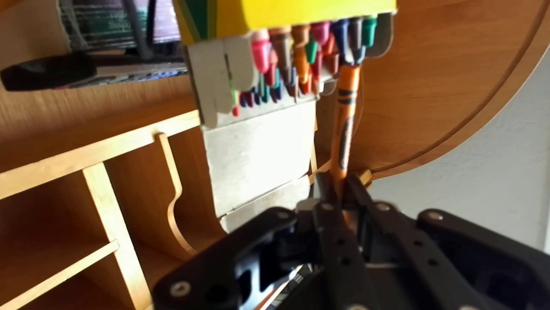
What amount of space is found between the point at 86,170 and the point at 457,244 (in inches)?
10.69

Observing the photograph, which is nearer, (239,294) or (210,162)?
(239,294)

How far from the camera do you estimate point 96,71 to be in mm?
140

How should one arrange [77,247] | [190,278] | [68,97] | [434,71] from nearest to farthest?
[190,278], [77,247], [68,97], [434,71]

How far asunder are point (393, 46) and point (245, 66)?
45.7 cm

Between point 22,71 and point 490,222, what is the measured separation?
0.707m

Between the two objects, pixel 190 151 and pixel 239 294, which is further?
pixel 190 151

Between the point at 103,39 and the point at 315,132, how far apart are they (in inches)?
20.01

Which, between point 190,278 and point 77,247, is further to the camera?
point 77,247

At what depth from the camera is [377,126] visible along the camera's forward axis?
1.842ft

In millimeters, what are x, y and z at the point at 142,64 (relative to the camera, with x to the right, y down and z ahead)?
(-74, -50, 173)

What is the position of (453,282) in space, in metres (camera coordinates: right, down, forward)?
(0.043, 0.031, 0.077)

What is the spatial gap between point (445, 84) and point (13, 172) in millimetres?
522

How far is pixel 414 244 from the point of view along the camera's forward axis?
9.6 cm

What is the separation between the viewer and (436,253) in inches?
3.62

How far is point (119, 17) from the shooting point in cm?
15.4

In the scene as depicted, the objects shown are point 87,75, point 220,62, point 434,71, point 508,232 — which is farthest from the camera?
point 508,232

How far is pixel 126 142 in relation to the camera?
0.942 feet

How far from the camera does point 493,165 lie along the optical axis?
0.557m

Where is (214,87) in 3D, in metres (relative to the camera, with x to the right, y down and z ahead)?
(-0.025, -0.027, 0.125)

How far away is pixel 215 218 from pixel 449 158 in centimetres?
44.7

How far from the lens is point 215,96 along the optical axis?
0.127 m

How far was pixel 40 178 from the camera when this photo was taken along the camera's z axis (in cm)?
23.8
